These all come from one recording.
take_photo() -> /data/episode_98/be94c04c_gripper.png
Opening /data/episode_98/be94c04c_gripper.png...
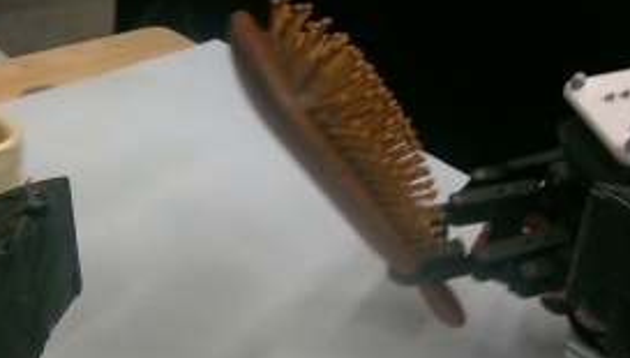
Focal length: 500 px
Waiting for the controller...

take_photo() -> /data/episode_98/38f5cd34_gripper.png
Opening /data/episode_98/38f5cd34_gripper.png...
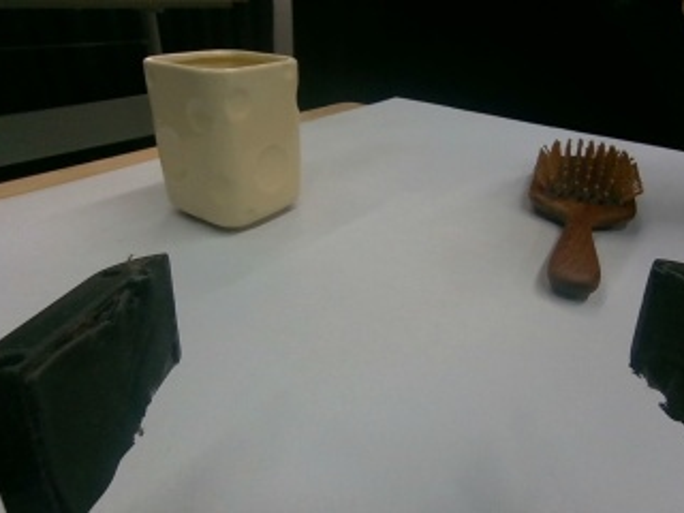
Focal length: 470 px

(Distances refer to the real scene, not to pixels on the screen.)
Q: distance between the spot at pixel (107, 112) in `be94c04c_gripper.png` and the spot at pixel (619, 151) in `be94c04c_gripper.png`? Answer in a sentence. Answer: My estimate is 41 cm.
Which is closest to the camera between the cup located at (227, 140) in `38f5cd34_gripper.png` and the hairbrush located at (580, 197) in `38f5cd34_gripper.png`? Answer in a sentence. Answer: The nearer one is the cup.
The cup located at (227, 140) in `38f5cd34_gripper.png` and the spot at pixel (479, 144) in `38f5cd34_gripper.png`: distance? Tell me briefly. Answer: 34 cm or so.
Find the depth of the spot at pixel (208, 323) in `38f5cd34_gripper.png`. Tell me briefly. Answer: 25 cm.
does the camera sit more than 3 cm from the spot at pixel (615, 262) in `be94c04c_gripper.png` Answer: yes
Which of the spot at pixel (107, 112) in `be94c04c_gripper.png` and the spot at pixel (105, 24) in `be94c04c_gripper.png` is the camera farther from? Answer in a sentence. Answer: My answer is the spot at pixel (105, 24) in `be94c04c_gripper.png`.
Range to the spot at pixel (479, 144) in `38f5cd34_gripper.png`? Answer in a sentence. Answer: It's about 53 cm away.
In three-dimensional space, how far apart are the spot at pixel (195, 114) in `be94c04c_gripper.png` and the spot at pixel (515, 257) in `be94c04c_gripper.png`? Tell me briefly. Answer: 35 cm
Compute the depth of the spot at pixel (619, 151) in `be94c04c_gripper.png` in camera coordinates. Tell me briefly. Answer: 23 cm from the camera.
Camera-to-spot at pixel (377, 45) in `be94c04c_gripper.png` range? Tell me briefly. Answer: Depth: 118 cm.
